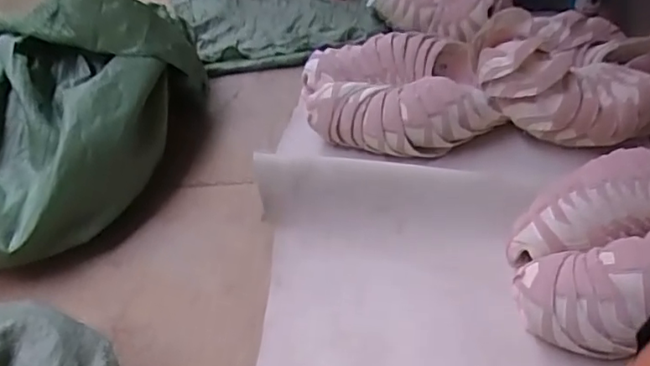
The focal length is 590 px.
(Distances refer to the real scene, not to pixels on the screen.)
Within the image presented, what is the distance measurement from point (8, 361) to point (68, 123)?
0.524m

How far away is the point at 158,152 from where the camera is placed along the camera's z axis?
1257 millimetres

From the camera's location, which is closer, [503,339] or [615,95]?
[503,339]

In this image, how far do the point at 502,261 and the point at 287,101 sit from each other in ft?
2.514

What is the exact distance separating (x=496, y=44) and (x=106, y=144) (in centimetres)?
81.5

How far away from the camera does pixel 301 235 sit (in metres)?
1.032

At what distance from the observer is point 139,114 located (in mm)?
1211

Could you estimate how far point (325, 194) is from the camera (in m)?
1.054

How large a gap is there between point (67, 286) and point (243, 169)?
15.97 inches

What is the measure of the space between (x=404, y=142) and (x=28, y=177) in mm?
700

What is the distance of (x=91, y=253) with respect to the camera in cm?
119.0

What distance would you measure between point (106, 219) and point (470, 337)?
0.682 meters

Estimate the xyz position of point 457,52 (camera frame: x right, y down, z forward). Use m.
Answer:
(0.307, -0.301, 1.329)

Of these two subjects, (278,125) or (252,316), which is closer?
(252,316)

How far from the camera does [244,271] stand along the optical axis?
1039 millimetres

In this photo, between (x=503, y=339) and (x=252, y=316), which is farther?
(x=252, y=316)

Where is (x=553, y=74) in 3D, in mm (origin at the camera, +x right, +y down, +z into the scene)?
(454, -215, 1120)

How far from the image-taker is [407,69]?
1337 mm

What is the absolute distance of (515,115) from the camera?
118.2 cm

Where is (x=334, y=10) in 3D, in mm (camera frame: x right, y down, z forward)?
(33, -539, 1845)

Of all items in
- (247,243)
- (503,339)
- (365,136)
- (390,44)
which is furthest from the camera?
(390,44)

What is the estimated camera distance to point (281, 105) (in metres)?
1.526

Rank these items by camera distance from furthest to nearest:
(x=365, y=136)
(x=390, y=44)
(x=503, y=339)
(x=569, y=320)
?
(x=390, y=44) > (x=365, y=136) > (x=503, y=339) > (x=569, y=320)
